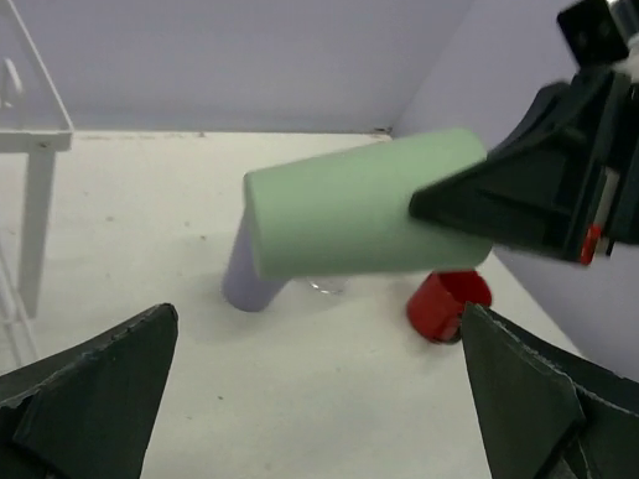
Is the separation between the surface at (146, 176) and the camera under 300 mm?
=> No.
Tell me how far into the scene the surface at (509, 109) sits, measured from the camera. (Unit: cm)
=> Its depth is about 89.2 cm.
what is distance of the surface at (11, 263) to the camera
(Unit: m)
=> 0.479 m or so.
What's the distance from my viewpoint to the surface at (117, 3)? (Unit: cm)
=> Estimated at 59.2 cm.
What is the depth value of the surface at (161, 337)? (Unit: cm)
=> It's 13.5 cm away.
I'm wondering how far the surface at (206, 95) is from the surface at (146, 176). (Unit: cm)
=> Roughly 19.5 cm.
